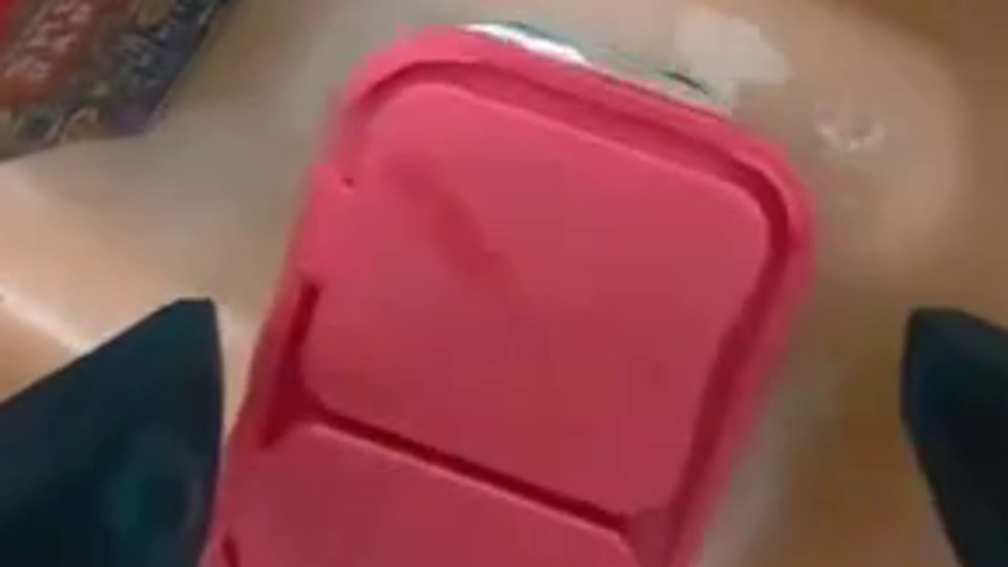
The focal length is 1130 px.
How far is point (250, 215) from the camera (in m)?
0.198
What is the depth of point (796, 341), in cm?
18.9
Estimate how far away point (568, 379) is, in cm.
10.6
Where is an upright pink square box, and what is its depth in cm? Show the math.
Position in the image: (523, 379)
Opposite edges: (281, 282), (725, 464)
Apparent span = sqrt((725 - 281)^2 + (464 - 282)^2) = 480 px
True span ≈ 4.6 cm
Distance = focal length * true span / apparent span = 1130 * 4.6 / 480 = 10.8 cm
